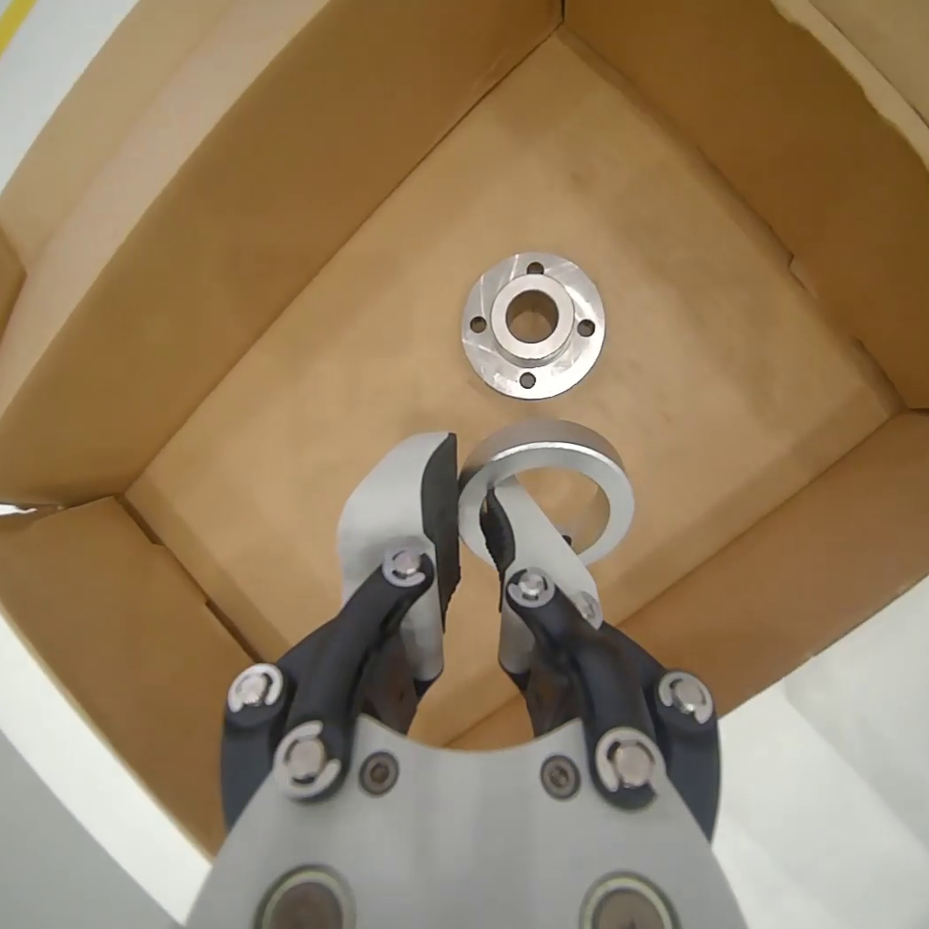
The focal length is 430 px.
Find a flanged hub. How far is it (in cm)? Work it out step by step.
Location: (559, 351)
Endpoints: (470, 362), (597, 289)
Size in pixels = √((597 − 470)² + (362 − 289)²) = 146 px
Physical size ≈ 5.6 cm
Distance = focal length × physical size ÷ size in pixels = 430 × 5.6 ÷ 146 = 16.5 cm
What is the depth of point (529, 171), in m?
0.17
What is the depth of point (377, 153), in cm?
15.8
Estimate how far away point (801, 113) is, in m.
0.11
